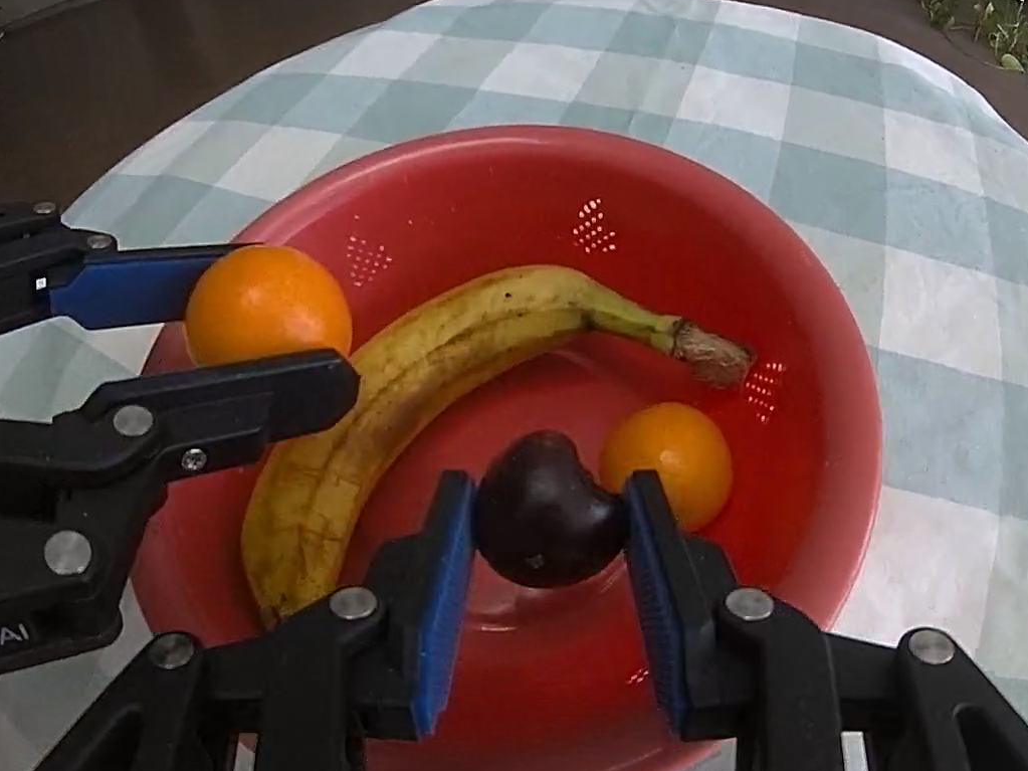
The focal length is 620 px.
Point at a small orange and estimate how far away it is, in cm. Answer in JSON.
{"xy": [670, 440], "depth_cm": 15.2}
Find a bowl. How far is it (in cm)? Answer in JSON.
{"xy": [553, 726], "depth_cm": 10.7}
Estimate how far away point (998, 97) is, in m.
1.045
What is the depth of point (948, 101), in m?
0.281
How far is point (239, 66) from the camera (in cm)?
144.4
